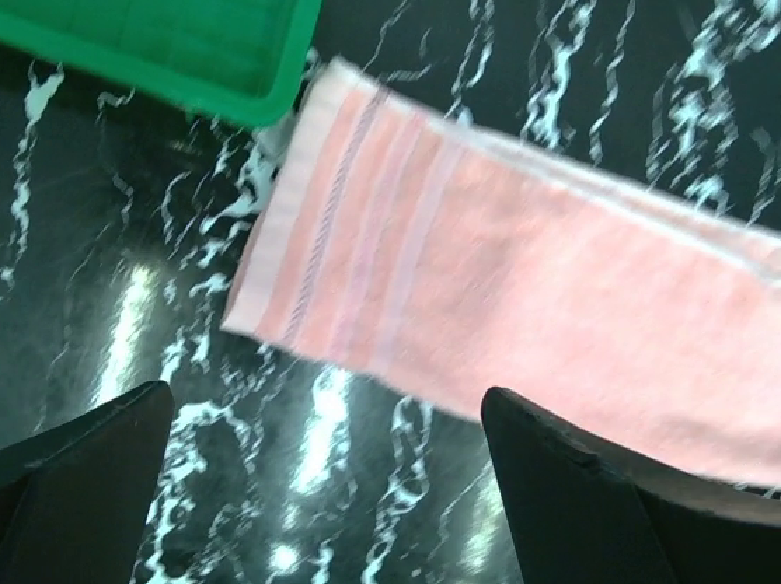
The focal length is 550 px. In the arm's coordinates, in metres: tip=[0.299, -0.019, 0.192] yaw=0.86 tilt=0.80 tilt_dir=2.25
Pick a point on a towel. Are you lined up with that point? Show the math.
Towel: at (431, 255)
Spot straight below the gripper: (280, 334)
Gap right in the image ≈ 0.092 m
Gap up in the image ≈ 0.045 m
Image right, in the arm's axes = (cos(yaw), sin(yaw)) = (cos(0.86), sin(0.86)) = (0.652, 0.758)
Image up, in the arm's axes = (-sin(yaw), cos(yaw)) = (-0.758, 0.652)
Move = gap right × image right + gap up × image up = 0.092 × (0.652, 0.758) + 0.045 × (-0.758, 0.652) = (0.026, 0.099) m
Target = tip + move = (0.299, -0.019) + (0.026, 0.099) = (0.325, 0.080) m
Distance to move = √(0.026² + 0.099²) = 0.102 m
Lined up (within 0.02 m)? 0.102 ≥ 0.02, so no
